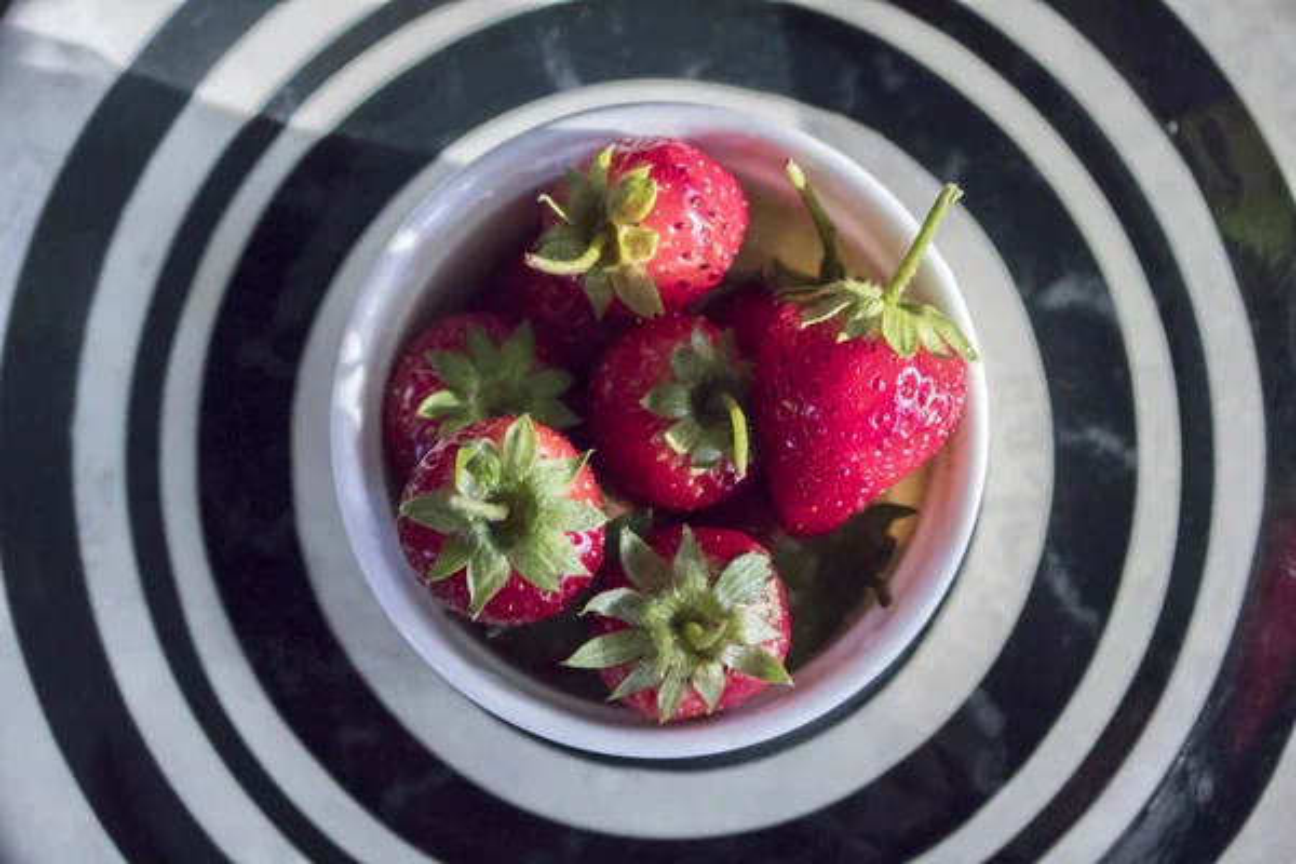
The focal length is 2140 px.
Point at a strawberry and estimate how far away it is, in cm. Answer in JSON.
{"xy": [856, 385], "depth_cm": 35.5}
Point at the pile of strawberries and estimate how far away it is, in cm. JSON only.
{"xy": [662, 424], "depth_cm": 36.3}
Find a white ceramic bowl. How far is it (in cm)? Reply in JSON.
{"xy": [461, 266], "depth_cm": 38.6}
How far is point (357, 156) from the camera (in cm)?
42.2
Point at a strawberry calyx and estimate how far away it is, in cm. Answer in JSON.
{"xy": [683, 625], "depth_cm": 35.5}
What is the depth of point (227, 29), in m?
0.422
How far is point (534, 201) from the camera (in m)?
0.379
